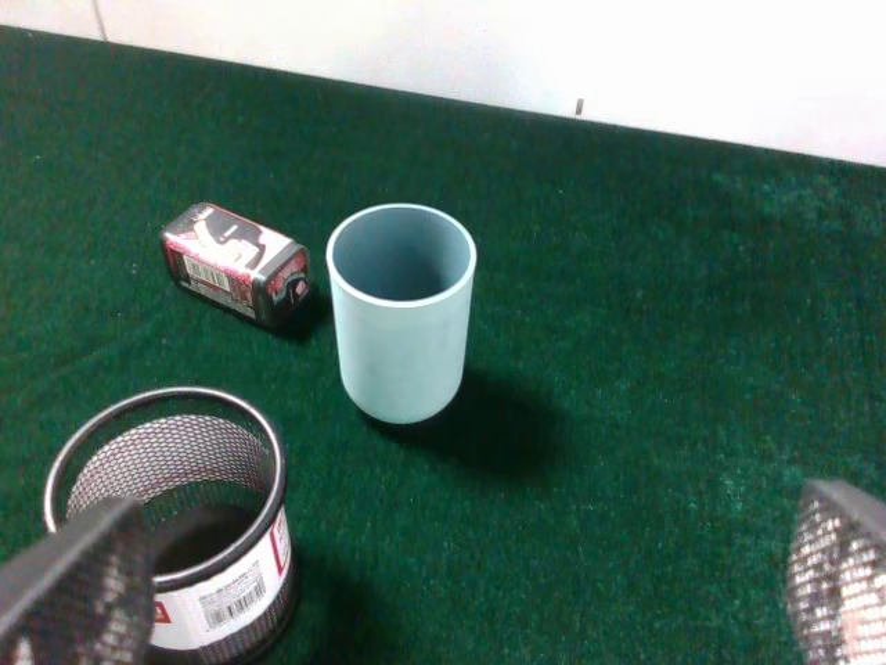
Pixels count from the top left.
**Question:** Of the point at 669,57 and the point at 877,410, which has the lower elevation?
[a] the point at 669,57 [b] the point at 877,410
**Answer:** [b] the point at 877,410

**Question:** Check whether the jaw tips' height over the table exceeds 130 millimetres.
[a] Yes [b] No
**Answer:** [a] Yes

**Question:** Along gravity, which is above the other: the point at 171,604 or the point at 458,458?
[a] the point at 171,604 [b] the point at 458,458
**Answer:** [a] the point at 171,604

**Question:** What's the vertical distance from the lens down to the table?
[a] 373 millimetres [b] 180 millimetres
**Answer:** [a] 373 millimetres

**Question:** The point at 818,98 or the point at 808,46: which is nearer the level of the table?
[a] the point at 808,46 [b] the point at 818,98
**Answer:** [b] the point at 818,98

